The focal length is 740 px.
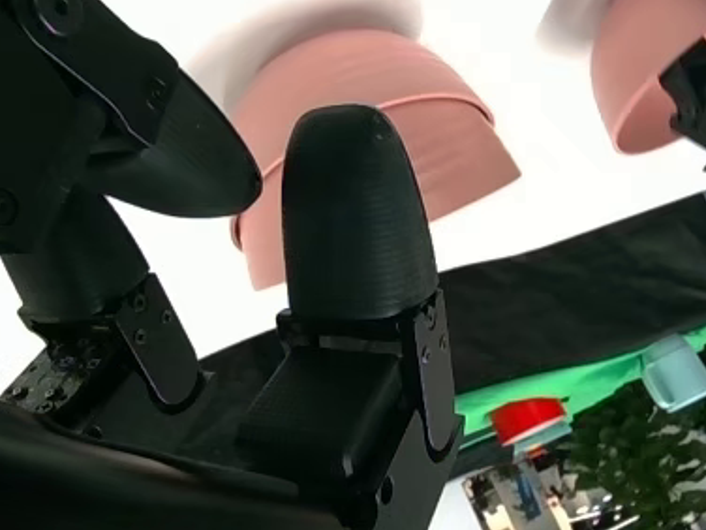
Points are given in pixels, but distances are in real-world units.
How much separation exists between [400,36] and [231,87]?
74 mm

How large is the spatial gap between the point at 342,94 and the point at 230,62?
0.161 feet

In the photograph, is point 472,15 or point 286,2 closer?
point 286,2

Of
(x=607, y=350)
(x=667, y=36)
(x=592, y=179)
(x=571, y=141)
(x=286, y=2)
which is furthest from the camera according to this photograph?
(x=607, y=350)

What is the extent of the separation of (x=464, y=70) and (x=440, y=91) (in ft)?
0.309

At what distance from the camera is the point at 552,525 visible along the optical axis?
16.351ft

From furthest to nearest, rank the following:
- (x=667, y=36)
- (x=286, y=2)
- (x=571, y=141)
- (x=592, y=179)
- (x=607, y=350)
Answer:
(x=607, y=350), (x=592, y=179), (x=571, y=141), (x=667, y=36), (x=286, y=2)

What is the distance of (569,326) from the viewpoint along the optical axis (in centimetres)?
99.7

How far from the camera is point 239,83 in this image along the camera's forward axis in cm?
31.7

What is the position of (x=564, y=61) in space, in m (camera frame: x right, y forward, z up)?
(0.117, 0.417, 0.112)

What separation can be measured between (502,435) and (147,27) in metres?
0.871

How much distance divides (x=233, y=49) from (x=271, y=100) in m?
0.024

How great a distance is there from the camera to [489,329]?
3.246 ft

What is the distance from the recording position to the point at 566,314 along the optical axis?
100.3cm

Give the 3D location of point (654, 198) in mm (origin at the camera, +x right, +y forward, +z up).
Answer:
(311, 765, 68)

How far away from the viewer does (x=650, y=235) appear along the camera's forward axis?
1.050 m

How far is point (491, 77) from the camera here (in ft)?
1.315

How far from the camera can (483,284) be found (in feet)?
3.310

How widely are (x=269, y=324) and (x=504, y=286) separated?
484 millimetres

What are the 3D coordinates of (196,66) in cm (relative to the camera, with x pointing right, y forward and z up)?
(-6.1, 29.6, 7.7)

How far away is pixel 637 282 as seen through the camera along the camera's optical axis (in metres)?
1.029

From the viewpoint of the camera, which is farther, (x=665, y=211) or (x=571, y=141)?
(x=665, y=211)

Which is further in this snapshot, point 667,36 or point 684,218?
point 684,218
